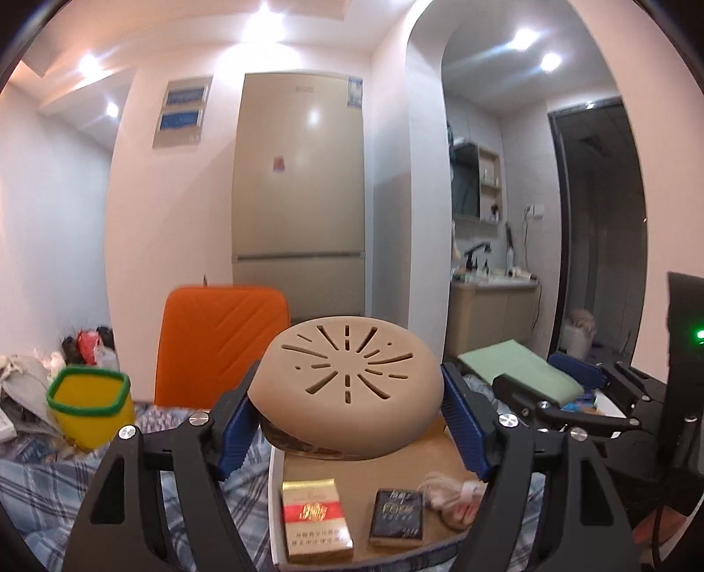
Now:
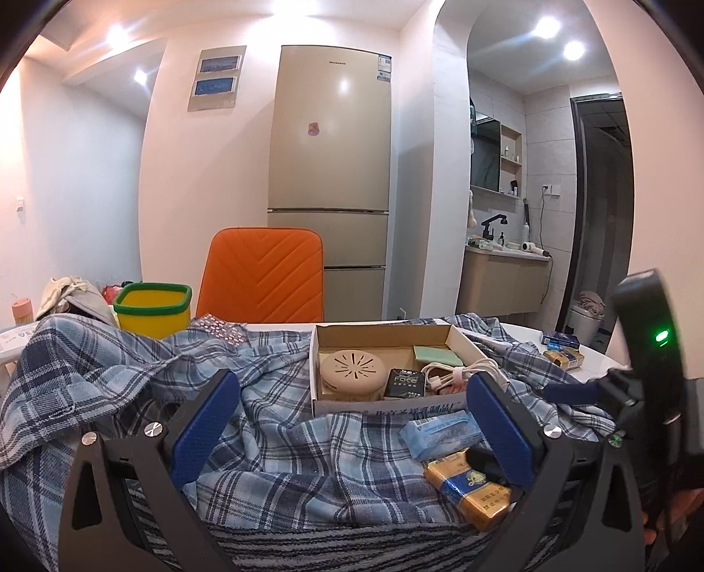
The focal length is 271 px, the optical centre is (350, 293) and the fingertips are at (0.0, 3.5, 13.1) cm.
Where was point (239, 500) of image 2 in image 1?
out of view
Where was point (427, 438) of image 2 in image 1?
out of view
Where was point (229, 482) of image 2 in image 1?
out of view
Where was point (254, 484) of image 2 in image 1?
out of view
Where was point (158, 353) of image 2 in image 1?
[87, 484]
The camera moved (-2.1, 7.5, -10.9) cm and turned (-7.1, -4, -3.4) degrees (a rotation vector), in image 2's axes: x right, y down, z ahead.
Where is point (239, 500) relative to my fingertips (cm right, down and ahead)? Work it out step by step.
Same point in image 1: out of view, so can't triangulate
Estimated depth ≈ 15.2 cm
Right of the camera ≈ -8.7 cm
Down from the camera ≈ 16.2 cm
From the fingertips = (right, down, depth) - fingertips = (-8.7, 16.2, 15.2) - (0.0, 3.5, 13.1) = (-8.7, 12.7, 2.1) cm
Between the fingers? no
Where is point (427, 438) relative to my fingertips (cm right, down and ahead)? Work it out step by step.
Same point in image 1: out of view, so can't triangulate
Estimated depth ≈ 22.6 cm
Right of the camera ≈ 7.3 cm
Down from the camera ≈ 13.9 cm
From the fingertips = (right, down, depth) - fingertips = (7.3, 13.9, 22.6) - (0.0, 3.5, 13.1) = (7.3, 10.4, 9.5) cm
Between the fingers? no
